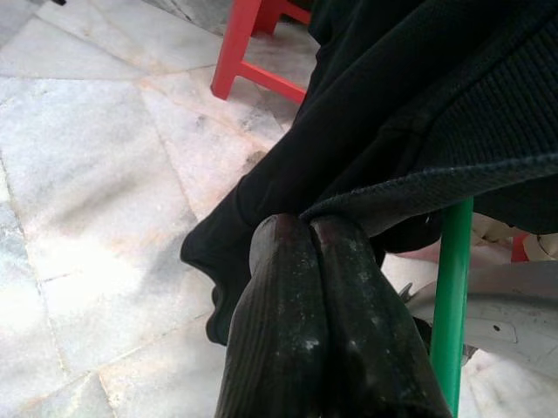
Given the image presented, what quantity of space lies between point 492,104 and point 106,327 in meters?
0.683

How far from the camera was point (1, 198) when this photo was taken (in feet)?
2.129

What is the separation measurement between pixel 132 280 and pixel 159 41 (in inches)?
24.85

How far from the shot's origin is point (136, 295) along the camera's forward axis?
643mm

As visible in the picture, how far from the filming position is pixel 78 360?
0.584 metres

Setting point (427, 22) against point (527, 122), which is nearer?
point (527, 122)

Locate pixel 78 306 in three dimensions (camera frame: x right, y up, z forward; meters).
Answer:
(-0.350, -0.168, 0.609)

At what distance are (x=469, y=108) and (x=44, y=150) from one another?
2.703 ft

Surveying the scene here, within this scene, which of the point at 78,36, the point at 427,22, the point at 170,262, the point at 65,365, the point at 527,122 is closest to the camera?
the point at 527,122

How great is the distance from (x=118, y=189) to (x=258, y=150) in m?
0.328

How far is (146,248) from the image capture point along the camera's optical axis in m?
0.681

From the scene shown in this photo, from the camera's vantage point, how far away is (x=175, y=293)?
669 mm

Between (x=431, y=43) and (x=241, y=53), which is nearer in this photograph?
(x=431, y=43)

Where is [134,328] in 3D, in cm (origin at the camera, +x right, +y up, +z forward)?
(-26.1, -21.2, 62.7)

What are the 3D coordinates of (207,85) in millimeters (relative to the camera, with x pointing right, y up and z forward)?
(-189, 315, 895)

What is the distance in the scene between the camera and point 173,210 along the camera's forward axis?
2.394 ft

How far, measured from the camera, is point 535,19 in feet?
0.227

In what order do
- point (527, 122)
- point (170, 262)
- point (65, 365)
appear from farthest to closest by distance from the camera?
point (170, 262), point (65, 365), point (527, 122)

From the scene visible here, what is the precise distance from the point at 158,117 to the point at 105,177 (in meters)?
0.190

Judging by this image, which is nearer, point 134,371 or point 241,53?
point 134,371

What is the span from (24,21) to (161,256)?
67.4 cm

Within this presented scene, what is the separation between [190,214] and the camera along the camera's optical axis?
736 mm

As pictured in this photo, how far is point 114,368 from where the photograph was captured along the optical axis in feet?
1.948
